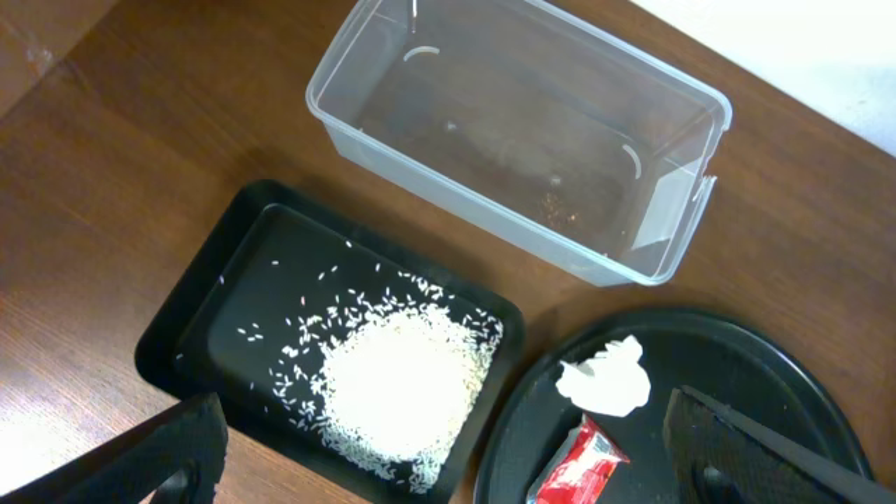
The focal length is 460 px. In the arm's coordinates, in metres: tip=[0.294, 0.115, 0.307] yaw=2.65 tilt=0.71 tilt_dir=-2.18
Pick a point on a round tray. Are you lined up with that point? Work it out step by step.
Round tray: at (707, 354)
Going straight down, the gripper lands at: (413, 377)
Offset right in the picture ≈ 0.280 m
Offset up in the picture ≈ 0.022 m
Picture right, in the arm's axes = (cos(yaw), sin(yaw)) = (cos(2.65), sin(2.65)) = (-0.882, 0.472)
Picture up, in the arm's axes = (-sin(yaw), cos(yaw)) = (-0.472, -0.882)
Move = offset right × picture right + offset up × picture up = 0.280 × (-0.882, 0.472) + 0.022 × (-0.472, -0.882) = (-0.257, 0.113) m
Goal = tip + move = (0.294, 0.115) + (-0.257, 0.113) = (0.037, 0.228) m
Length of the move = √((-0.257)² + 0.113²) = 0.281 m
Lined up (within 0.02 m)? 0.281 ≥ 0.02, so no
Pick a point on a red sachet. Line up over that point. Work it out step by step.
Red sachet: at (570, 482)
Going straight down, the gripper lands at: (413, 377)
Offset right in the picture ≈ 0.135 m
Offset up in the picture ≈ -0.085 m
Picture right, in the arm's axes = (cos(yaw), sin(yaw)) = (cos(2.65), sin(2.65)) = (-0.882, 0.472)
Picture up, in the arm's axes = (-sin(yaw), cos(yaw)) = (-0.472, -0.882)
Move = offset right × picture right + offset up × picture up = 0.135 × (-0.882, 0.472) + (-0.085) × (-0.472, -0.882) = (-0.079, 0.139) m
Goal = tip + move = (0.294, 0.115) + (-0.079, 0.139) = (0.215, 0.254) m
Length of the move = √((-0.079)² + 0.139²) = 0.160 m
Already lined up (within 0.02 m)? 0.160 ≥ 0.02, so no
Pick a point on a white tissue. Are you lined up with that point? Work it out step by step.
White tissue: at (605, 382)
Going straight down, the gripper lands at: (413, 377)
Offset right in the picture ≈ 0.160 m
Offset up in the picture ≈ -0.003 m
Picture right, in the arm's axes = (cos(yaw), sin(yaw)) = (cos(2.65), sin(2.65)) = (-0.882, 0.472)
Picture up, in the arm's axes = (-sin(yaw), cos(yaw)) = (-0.472, -0.882)
Move = offset right × picture right + offset up × picture up = 0.160 × (-0.882, 0.472) + (-0.003) × (-0.472, -0.882) = (-0.140, 0.078) m
Goal = tip + move = (0.294, 0.115) + (-0.140, 0.078) = (0.154, 0.193) m
Length of the move = √((-0.140)² + 0.078²) = 0.160 m
Lined up (within 0.02 m)? 0.160 ≥ 0.02, so no
